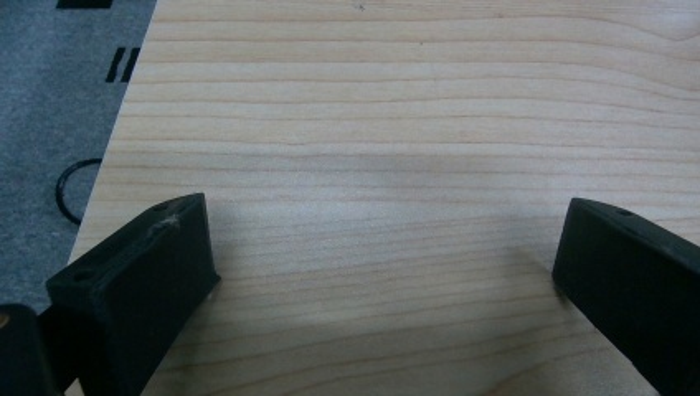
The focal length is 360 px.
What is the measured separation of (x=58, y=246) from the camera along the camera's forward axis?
71.0 cm

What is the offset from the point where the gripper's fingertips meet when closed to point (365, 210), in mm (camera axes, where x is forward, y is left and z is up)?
(-7, 5, 4)

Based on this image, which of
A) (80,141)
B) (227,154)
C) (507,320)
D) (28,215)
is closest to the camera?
(507,320)

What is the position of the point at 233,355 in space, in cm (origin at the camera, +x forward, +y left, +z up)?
(9.1, 3.0, -4.0)

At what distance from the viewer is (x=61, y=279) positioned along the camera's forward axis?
2.12 inches

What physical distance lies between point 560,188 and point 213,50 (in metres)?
0.129

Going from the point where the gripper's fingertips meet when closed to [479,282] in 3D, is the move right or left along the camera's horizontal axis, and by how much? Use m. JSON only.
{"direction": "right", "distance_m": 0.026}

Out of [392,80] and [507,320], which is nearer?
[507,320]

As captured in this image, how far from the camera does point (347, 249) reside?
10.2cm

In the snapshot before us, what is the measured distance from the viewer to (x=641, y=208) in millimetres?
106

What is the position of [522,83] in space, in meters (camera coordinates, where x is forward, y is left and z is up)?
(0.126, -0.061, 0.041)

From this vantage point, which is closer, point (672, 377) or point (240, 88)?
point (672, 377)

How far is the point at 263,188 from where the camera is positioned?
0.361ft

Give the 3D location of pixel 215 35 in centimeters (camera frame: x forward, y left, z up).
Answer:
(13.7, 5.2, 6.3)

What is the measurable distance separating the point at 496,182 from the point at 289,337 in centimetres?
7.5

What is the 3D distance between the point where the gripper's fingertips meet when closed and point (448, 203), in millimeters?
21

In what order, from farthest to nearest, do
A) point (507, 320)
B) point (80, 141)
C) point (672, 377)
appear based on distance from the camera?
point (80, 141) → point (507, 320) → point (672, 377)

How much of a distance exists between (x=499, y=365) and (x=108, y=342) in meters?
0.085

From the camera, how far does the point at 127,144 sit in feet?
0.386

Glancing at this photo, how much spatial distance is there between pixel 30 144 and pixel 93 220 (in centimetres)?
96.0

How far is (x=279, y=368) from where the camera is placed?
9.0cm

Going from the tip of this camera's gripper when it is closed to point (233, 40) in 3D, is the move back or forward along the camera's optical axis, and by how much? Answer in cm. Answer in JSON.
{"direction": "forward", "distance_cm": 2.2}

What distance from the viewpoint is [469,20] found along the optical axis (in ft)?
0.456

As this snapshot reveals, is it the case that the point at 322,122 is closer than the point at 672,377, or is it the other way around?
the point at 672,377

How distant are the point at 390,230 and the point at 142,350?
0.217ft

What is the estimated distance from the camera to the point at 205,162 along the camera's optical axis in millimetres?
114

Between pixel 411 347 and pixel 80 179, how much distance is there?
909mm
